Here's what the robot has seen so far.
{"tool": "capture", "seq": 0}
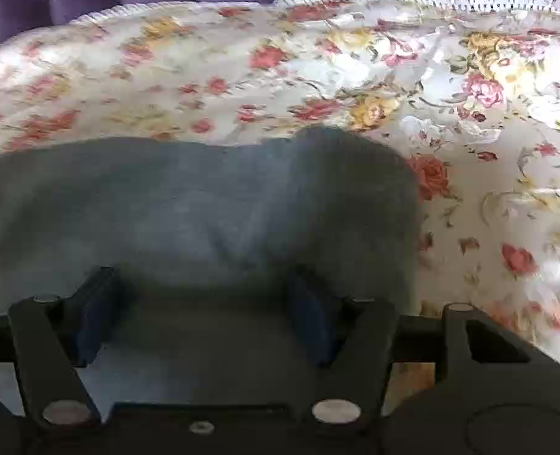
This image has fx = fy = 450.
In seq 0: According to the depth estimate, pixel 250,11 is 33.8 centimeters from the camera.
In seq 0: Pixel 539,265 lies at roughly 15.4 centimeters from the camera.
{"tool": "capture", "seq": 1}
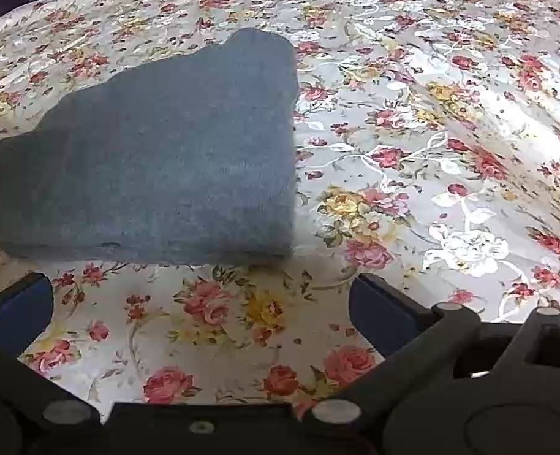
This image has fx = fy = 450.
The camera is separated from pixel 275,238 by 23.3 centimeters.
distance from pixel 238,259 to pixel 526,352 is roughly 17.6 centimeters
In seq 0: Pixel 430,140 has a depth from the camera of 20.2 centimeters.
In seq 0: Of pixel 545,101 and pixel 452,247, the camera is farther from pixel 545,101.
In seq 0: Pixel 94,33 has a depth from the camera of 33.3 centimeters.
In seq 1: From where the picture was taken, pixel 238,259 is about 23.7 centimeters away.
